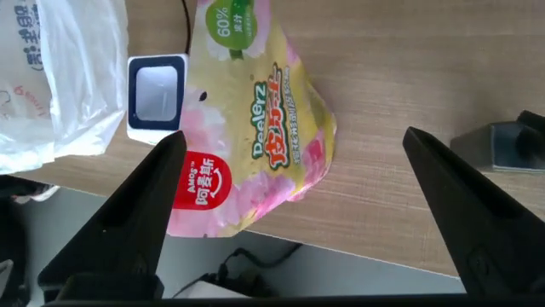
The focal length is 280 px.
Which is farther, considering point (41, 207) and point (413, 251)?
point (41, 207)

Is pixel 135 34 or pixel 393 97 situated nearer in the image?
pixel 393 97

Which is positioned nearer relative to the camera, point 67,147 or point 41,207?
point 67,147

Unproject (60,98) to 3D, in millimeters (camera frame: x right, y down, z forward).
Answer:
(-262, -68, 337)

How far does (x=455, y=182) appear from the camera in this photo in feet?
0.290

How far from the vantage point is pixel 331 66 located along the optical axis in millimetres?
334

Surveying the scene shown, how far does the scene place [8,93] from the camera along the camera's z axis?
446 mm

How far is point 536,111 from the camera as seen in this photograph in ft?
0.893

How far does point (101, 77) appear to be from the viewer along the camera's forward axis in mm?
374

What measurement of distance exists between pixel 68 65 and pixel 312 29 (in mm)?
304

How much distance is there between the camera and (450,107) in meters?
0.294

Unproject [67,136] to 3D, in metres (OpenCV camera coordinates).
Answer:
(-0.272, -0.022, 0.364)

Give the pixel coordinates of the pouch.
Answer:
(255, 128)

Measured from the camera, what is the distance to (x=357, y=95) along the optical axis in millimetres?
323

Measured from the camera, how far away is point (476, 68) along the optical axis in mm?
289

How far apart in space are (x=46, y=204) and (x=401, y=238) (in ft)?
5.639

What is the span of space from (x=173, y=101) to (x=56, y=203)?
1.472 meters

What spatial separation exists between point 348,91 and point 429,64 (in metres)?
0.090
